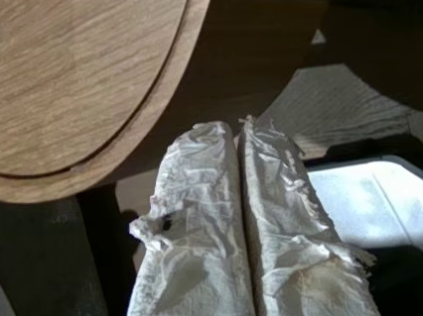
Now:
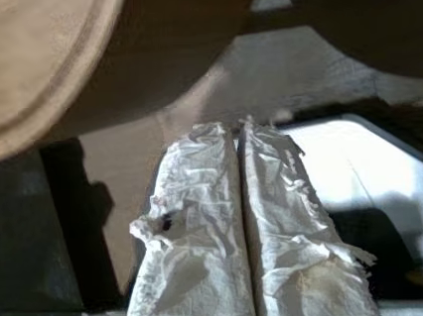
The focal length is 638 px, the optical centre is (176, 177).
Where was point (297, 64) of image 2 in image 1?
[331, 101]
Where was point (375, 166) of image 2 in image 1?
[413, 204]
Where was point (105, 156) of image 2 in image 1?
[137, 186]
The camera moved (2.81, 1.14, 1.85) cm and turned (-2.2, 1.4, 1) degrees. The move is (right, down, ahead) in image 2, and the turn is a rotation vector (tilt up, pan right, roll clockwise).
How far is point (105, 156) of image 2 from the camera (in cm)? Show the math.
In image 1: (137, 186)
Lens distortion: small
Without the rotation = (137, 186) rotated by (2.2, -1.4, -1) degrees = (121, 162)
Shift in x = 121 - 105 = 16 px
Pixels from centre = 121 - 176 = -55 px
Depth = (focal length * move right - pixels from centre * move ahead) / shift = (638 * 2.81 - (-55) * 1.85) / 16 = (1792.78 - (-101.75)) / 16 = 1894.53 / 16 = 118.4 cm
